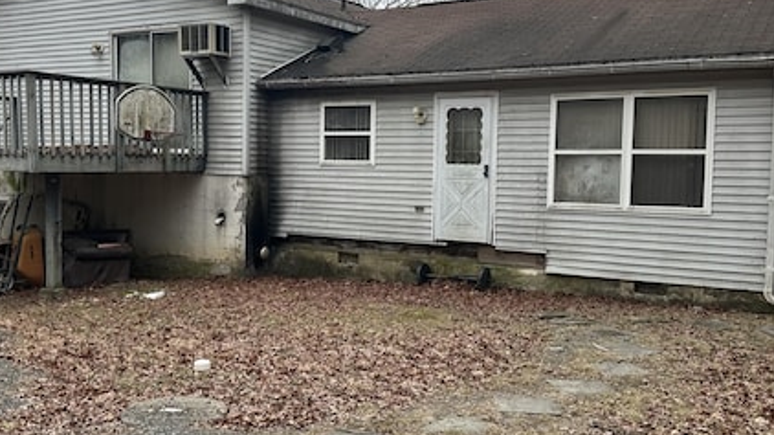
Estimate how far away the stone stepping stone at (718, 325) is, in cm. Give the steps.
Edges: (696, 323), (735, 326)
True size ≈ 40.3 cm
Size in the image = √((735 − 696)² + (326 − 323)²) = 39 px
Focal length ≈ 790 px
Depth = focal length × true size ÷ size in the image = 790 × 40.3 ÷ 39 = 816.3 cm
